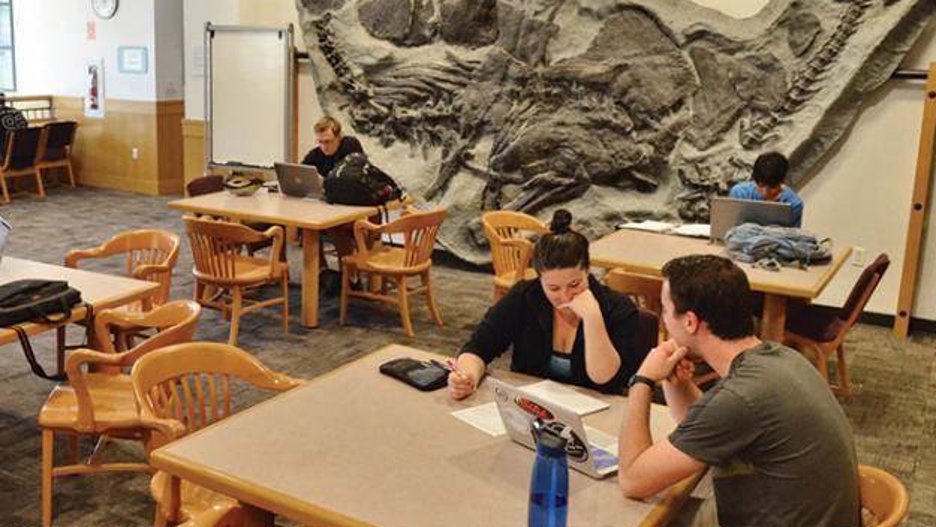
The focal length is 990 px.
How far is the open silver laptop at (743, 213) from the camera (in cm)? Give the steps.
Edge pixels: (709, 219), (792, 219)
True span: about 40.0 cm
Span in pixels = 792 - 709 = 83 px
Depth = focal length * true span / span in pixels = 990 * 40.0 / 83 = 477.1 cm
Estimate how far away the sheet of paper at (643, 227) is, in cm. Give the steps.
Edge pixels: (619, 224), (673, 229)
True span: about 29.5 cm
Span in pixels = sqrt((673 - 619)^2 + (229 - 224)^2) = 54 px
Depth = focal length * true span / span in pixels = 990 * 29.5 / 54 = 540.8 cm
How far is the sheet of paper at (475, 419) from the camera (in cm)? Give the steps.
Edge pixels: (452, 415), (500, 415)
True span: about 12.4 cm
Span in pixels = 500 - 452 = 48 px
Depth = focal length * true span / span in pixels = 990 * 12.4 / 48 = 255.8 cm
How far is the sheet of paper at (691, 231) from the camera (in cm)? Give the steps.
Edge pixels: (673, 230), (710, 230)
True span: about 19.9 cm
Span in pixels = 710 - 673 = 37 px
Depth = focal length * true span / span in pixels = 990 * 19.9 / 37 = 532.5 cm
